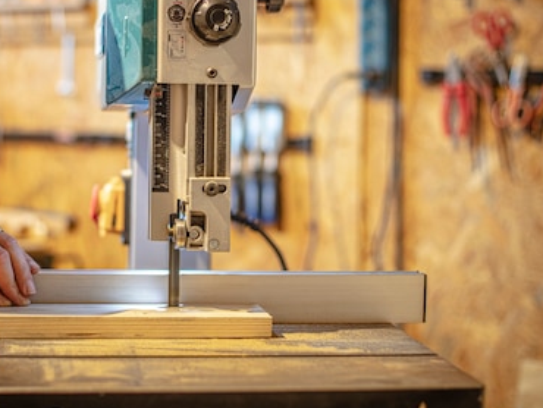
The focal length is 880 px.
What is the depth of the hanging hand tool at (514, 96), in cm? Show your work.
Edges: (527, 57), (499, 125)
Real span across the line of sight ~ 27.8 cm
Span in pixels = sqrt((527 - 499)**2 + (125 - 57)**2) = 74 px
Depth = focal length * real span / span in pixels = 880 * 27.8 / 74 = 330.6 cm
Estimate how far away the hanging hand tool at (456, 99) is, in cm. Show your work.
Edges: (456, 56), (451, 139)
Real span across the line of sight ~ 32.6 cm
Span in pixels = sqrt((456 - 451)**2 + (139 - 56)**2) = 83 px
Depth = focal length * real span / span in pixels = 880 * 32.6 / 83 = 345.6 cm
